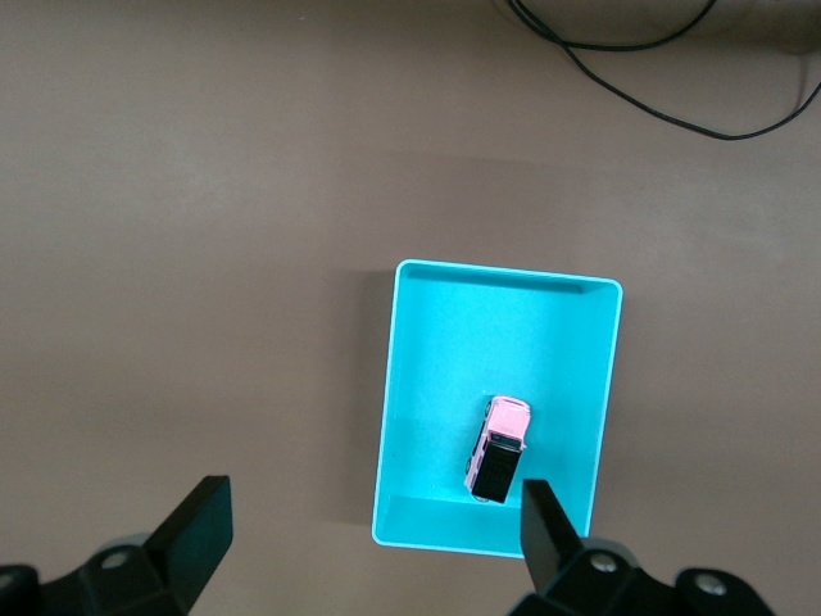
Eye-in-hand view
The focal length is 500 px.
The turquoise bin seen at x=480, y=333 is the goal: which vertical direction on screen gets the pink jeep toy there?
up
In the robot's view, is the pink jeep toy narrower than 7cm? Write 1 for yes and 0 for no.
1
